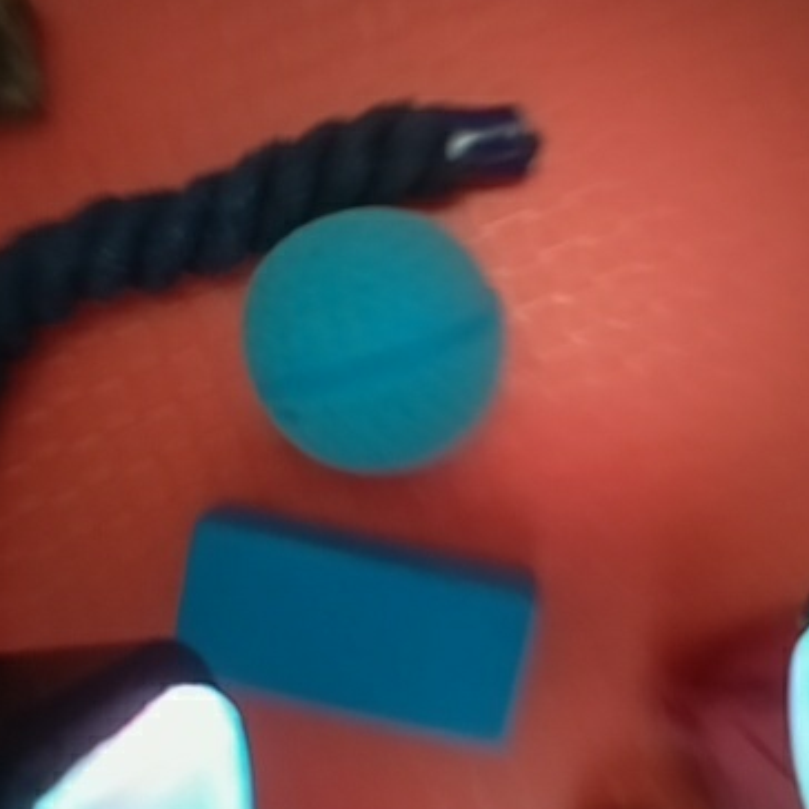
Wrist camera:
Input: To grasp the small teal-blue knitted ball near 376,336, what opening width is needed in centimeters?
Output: 3.9 cm
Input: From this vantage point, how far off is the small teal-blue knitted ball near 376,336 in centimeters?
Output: 10.6 cm
